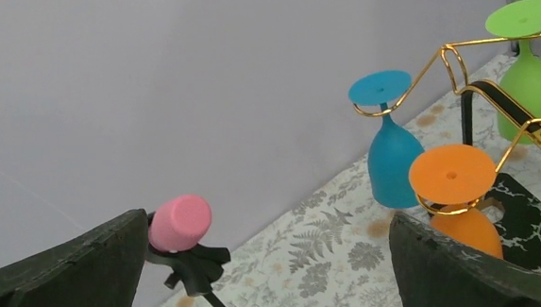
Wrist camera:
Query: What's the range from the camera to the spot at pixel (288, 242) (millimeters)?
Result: 766 mm
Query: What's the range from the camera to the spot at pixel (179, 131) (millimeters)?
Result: 677 mm
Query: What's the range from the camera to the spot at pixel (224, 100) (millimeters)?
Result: 689 mm
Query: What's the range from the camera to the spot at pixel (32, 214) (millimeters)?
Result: 624 mm
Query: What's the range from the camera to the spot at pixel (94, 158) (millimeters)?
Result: 633 mm
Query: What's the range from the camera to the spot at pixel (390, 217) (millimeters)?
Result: 701 mm
